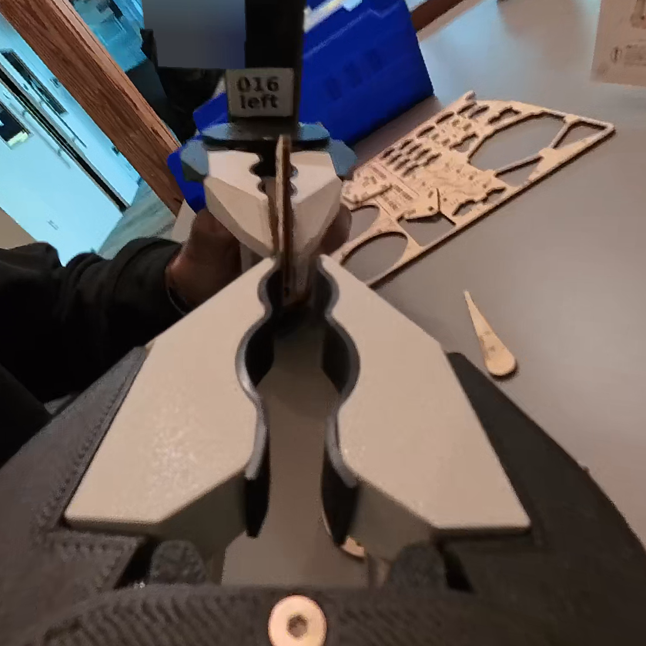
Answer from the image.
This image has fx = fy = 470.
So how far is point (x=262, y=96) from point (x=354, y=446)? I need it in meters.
My estimate is 0.255m.
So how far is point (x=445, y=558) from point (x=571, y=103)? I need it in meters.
My estimate is 0.354m.
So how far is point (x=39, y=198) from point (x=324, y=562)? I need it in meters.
My estimate is 4.793m.
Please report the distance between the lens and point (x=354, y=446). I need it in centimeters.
It's roughly 7.6cm from the lens.
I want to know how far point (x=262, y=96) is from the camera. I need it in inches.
Maybe 10.8in.
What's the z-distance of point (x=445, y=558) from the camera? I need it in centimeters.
Around 6.4cm.
